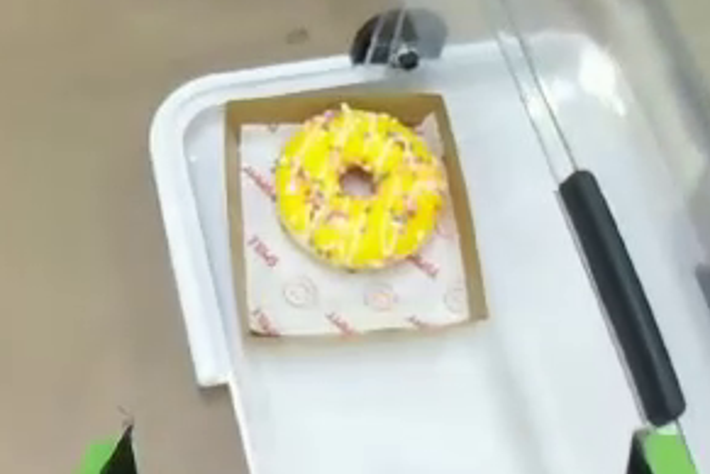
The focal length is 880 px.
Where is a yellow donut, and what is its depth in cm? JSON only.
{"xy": [359, 233], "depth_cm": 46.6}
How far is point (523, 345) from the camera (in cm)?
48.1
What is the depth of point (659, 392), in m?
0.269
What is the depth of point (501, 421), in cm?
45.9
